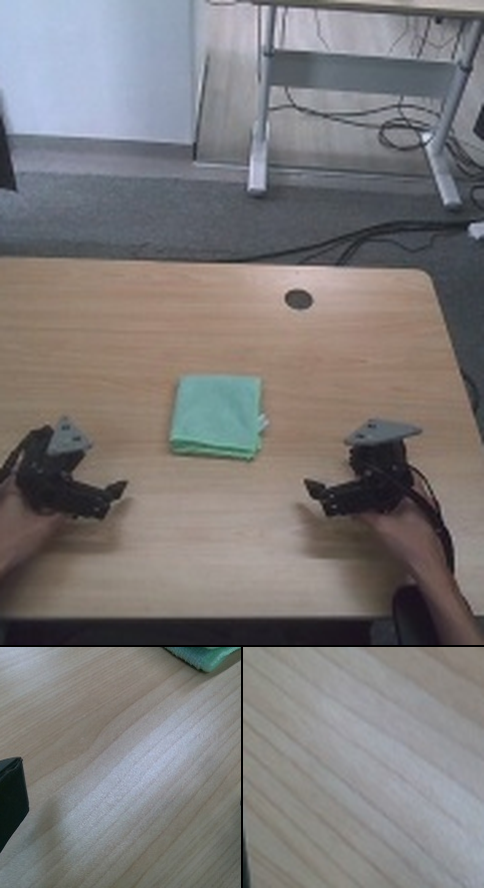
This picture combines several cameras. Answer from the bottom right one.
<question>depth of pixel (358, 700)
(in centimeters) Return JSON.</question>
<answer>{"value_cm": 14.8}</answer>
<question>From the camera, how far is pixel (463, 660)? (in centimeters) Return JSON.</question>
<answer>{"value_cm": 14.8}</answer>
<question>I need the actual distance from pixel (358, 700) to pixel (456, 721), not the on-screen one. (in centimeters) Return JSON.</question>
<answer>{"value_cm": 2.8}</answer>
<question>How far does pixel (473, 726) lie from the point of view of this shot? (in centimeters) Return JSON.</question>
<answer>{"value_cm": 13.7}</answer>
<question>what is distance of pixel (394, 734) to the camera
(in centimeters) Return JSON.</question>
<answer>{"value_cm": 14.1}</answer>
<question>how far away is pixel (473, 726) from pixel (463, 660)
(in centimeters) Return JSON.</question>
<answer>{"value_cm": 2.3}</answer>
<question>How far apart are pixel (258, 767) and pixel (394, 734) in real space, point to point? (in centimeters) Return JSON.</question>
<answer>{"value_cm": 3.7}</answer>
